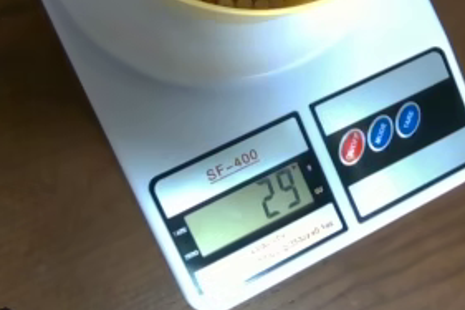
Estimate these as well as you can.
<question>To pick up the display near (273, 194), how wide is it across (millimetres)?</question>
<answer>Close to 18 millimetres.</answer>
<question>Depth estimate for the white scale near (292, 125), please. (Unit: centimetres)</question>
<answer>Depth: 22.6 centimetres.</answer>
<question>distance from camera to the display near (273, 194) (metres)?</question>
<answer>Roughly 0.225 metres from the viewpoint.</answer>
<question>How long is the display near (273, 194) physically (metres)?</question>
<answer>Somewhere around 0.051 metres.</answer>
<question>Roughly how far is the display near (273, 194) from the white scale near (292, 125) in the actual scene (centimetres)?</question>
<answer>Approximately 3.0 centimetres.</answer>
